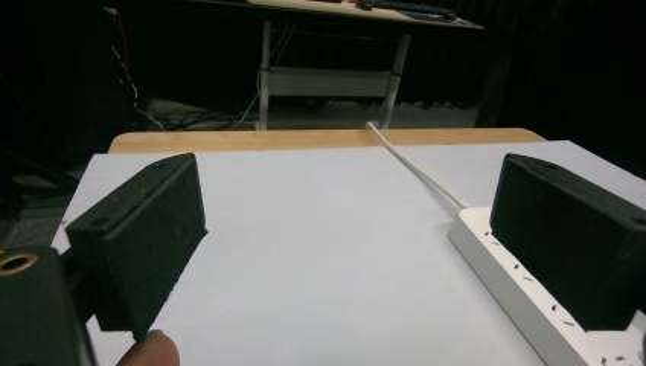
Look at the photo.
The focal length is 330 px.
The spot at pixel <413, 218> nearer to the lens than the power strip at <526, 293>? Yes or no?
no
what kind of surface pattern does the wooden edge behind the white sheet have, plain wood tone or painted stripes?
plain light wood tone
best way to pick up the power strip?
grip its body, don't pull the cord
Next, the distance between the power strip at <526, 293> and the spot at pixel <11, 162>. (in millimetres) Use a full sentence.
Measured point to point, the power strip at <526, 293> and the spot at pixel <11, 162> are 1604 millimeters apart.
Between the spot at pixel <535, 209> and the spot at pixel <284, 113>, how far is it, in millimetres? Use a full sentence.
The distance from the spot at pixel <284, 113> to the spot at pixel <535, 209> is 2319 millimeters.
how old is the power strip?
can't tell from the photo
